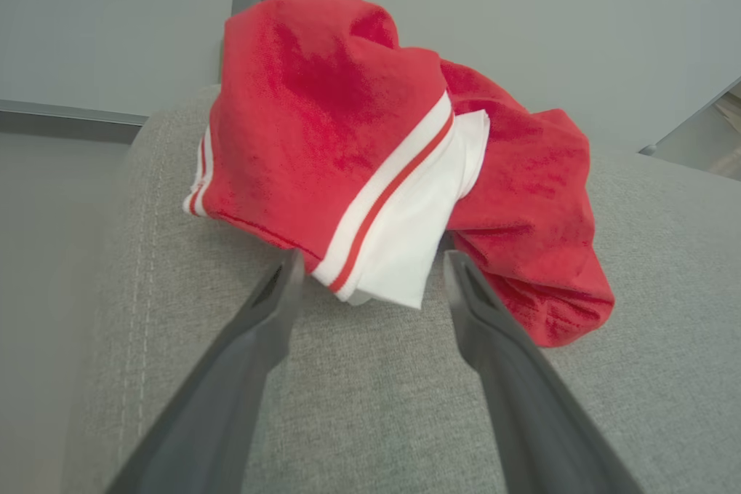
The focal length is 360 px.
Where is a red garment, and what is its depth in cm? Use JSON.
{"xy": [342, 154], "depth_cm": 15.1}
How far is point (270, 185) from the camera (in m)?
0.14
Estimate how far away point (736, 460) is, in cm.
18.1
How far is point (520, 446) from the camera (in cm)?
6.3
